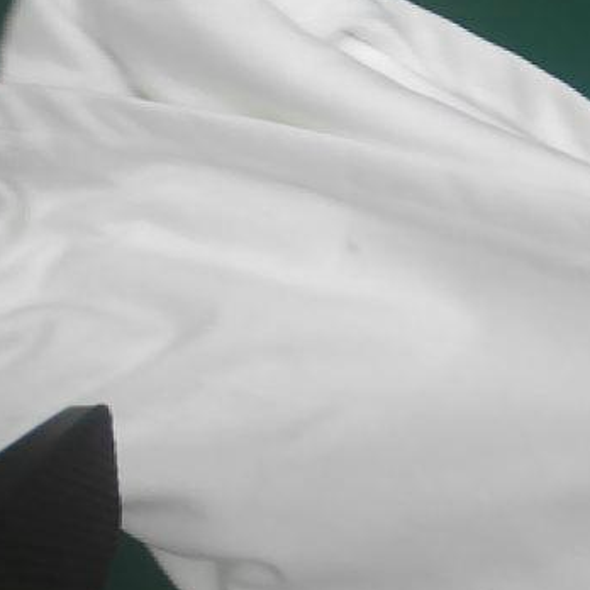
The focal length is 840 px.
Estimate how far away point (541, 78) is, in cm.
26.2
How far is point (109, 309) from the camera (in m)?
0.284
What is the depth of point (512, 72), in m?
0.265
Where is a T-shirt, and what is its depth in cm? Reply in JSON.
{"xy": [353, 341], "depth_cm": 26.5}
